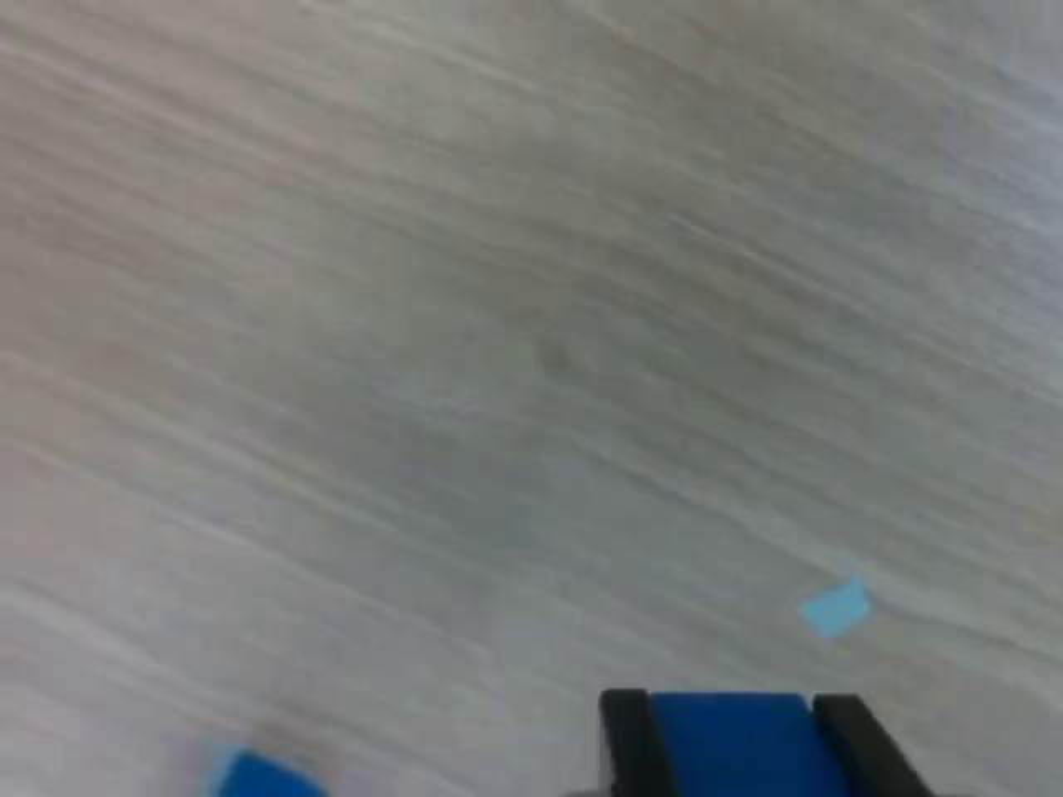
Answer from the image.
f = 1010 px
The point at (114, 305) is 0.0 cm above the tabletop.
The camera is 21.5 cm above the tabletop.
